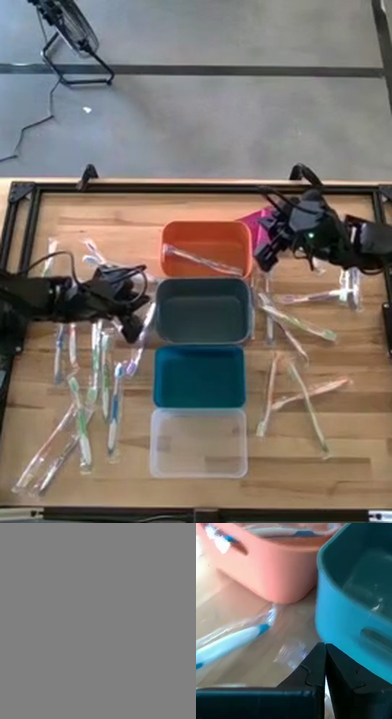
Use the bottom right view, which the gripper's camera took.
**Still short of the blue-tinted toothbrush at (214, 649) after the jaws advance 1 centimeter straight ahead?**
Yes

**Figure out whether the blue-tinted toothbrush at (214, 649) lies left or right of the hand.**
Left

